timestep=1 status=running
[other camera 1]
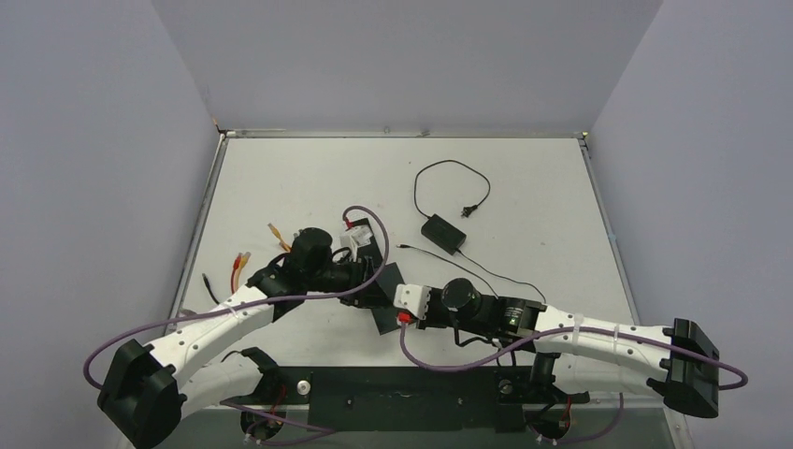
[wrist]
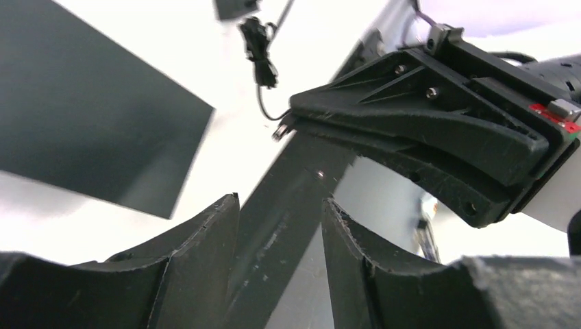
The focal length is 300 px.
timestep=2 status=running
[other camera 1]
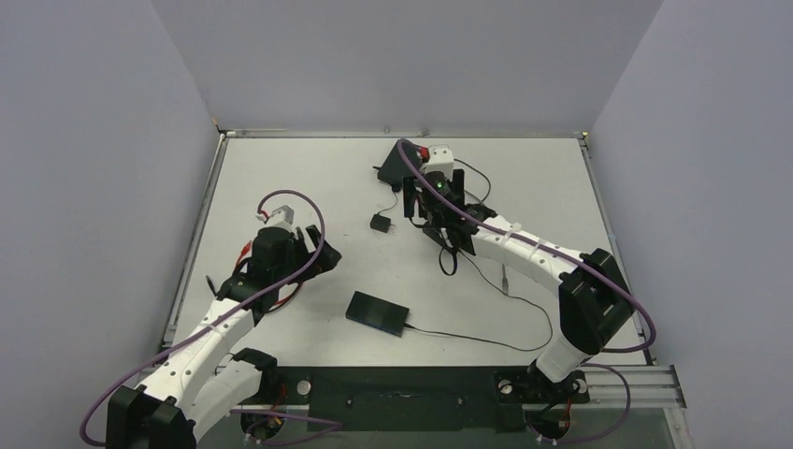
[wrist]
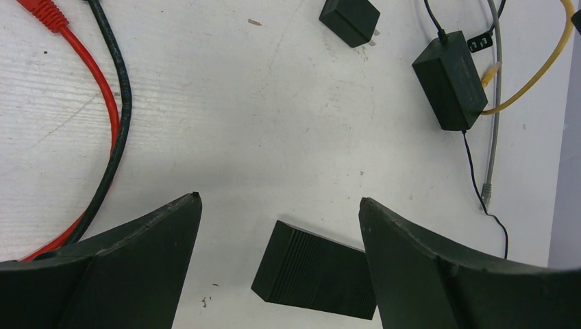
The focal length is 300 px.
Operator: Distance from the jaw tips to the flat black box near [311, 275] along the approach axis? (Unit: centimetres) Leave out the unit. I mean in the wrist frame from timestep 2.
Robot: 1.4
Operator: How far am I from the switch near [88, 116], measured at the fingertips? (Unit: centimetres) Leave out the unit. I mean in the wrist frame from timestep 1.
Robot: 13.4
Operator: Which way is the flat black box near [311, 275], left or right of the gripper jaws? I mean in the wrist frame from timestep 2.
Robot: right
